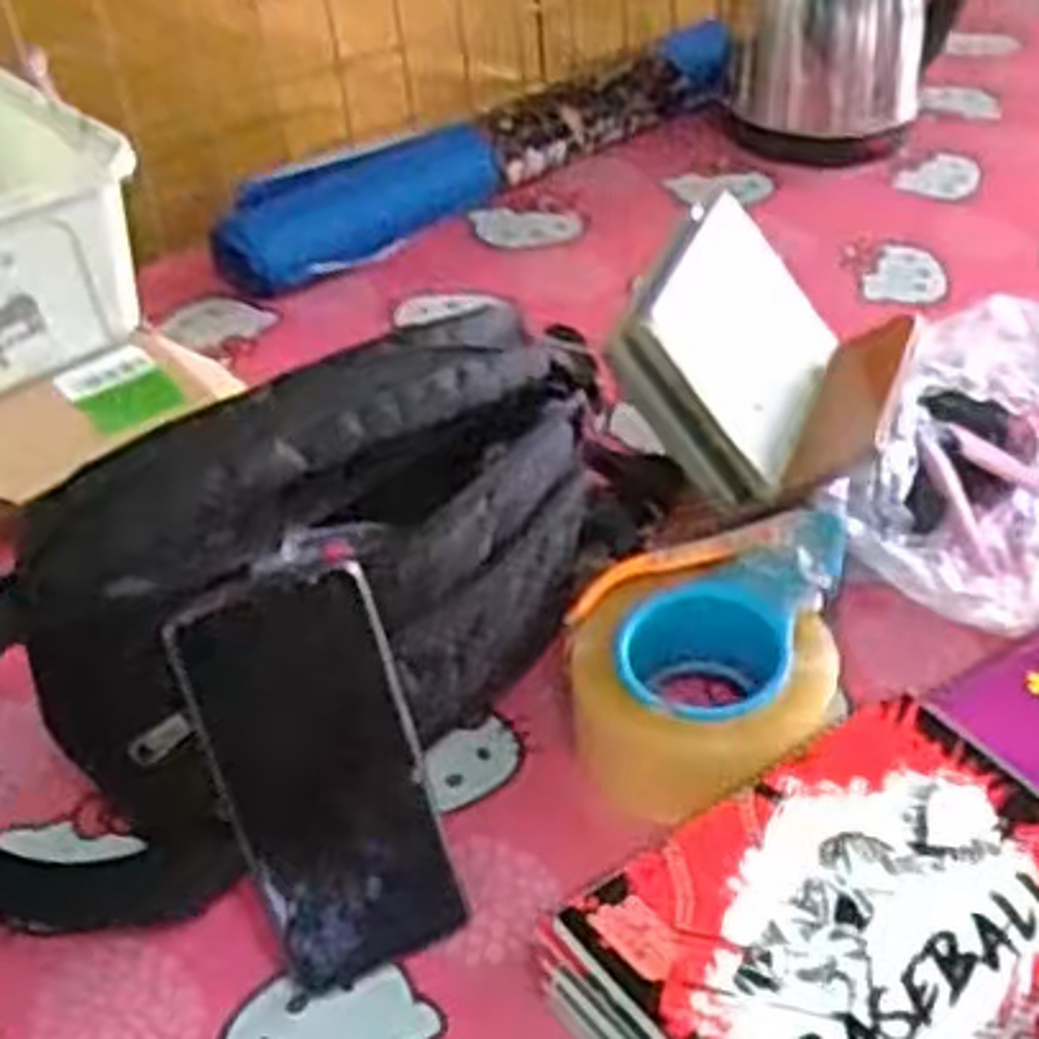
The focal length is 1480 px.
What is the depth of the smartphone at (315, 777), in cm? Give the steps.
Opposite edges: (253, 569), (392, 965)
Actual span across the line of sight: about 16.7 cm
Apparent span = sqrt((392 - 253)^2 + (965 - 569)^2) = 420 px
Depth = focal length * actual span / apparent span = 1480 * 16.7 / 420 = 58.8 cm
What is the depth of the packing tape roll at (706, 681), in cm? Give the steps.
Opposite edges: (685, 541), (682, 821)
Actual span across the line of sight: about 13.4 cm
Apparent span = sqrt((685 - 682)^2 + (821 - 541)^2) = 280 px
Depth = focal length * actual span / apparent span = 1480 * 13.4 / 280 = 70.8 cm
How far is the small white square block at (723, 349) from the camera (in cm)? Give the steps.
Opposite edges: (639, 280), (786, 471)
Actual span across the line of sight: about 12.7 cm
Apparent span = sqrt((786 - 639)^2 + (471 - 280)^2) = 241 px
Depth = focal length * actual span / apparent span = 1480 * 12.7 / 241 = 78.0 cm
